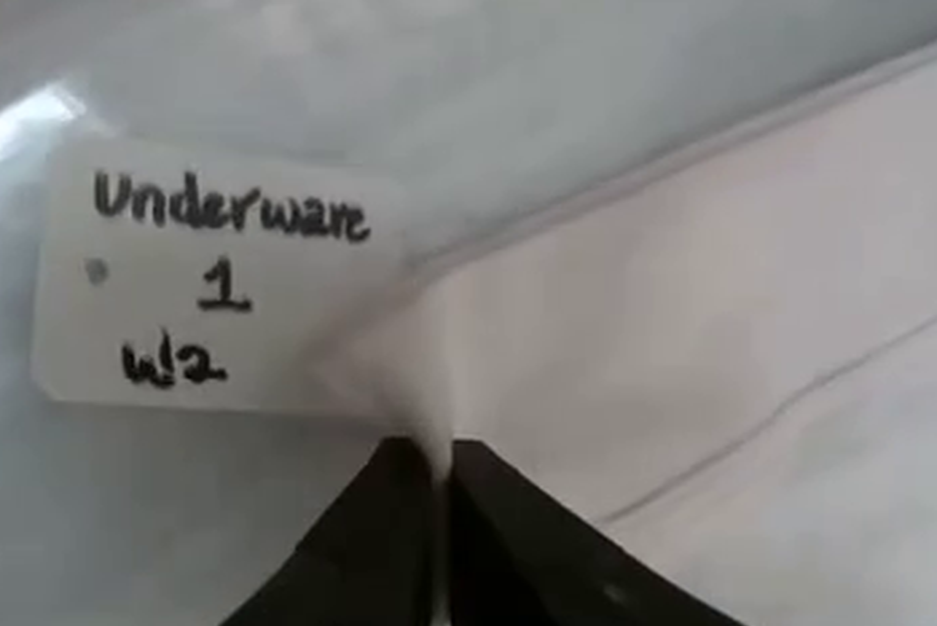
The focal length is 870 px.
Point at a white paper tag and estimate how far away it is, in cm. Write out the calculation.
Location: (218, 253)
Endpoints: (40, 263), (372, 296)
Size in the image = sqrt((372 - 40)^2 + (296 - 263)^2) = 334 px
Physical size ≈ 4.9 cm
Depth = focal length * physical size / size in the image = 870 * 4.9 / 334 = 12.8 cm
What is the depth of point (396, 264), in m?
0.138
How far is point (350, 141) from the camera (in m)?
0.132
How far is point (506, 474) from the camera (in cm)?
9.4
